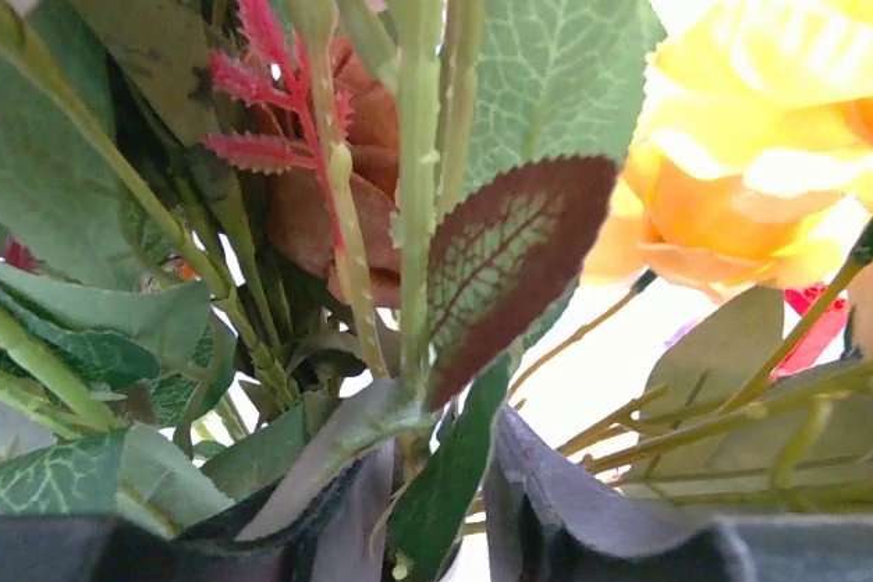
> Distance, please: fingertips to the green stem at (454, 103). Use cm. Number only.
8.9
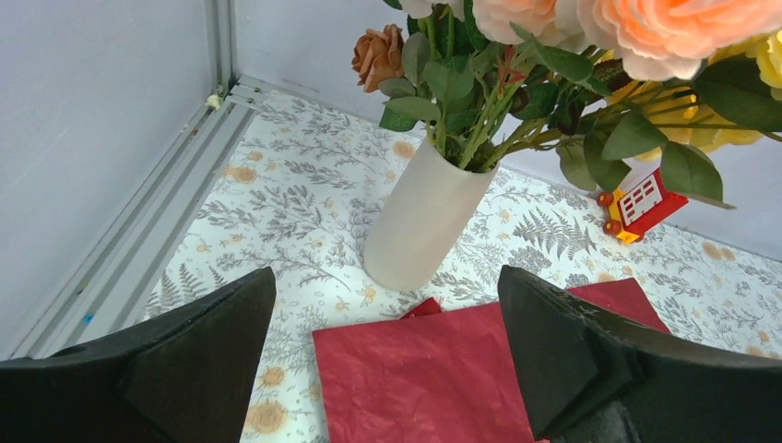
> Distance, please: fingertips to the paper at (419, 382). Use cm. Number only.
32.7
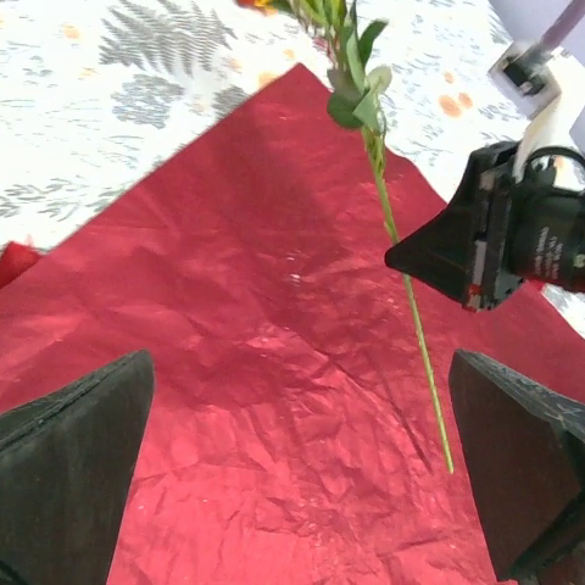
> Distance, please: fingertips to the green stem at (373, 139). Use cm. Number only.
27.4
